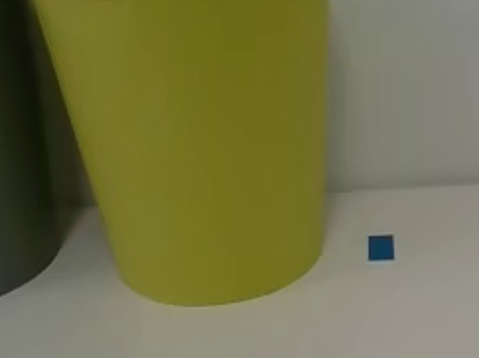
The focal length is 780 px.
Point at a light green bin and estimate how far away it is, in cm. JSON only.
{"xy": [196, 124], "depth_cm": 46.2}
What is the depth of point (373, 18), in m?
0.61
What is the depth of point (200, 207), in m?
0.49
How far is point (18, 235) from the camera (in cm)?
57.1
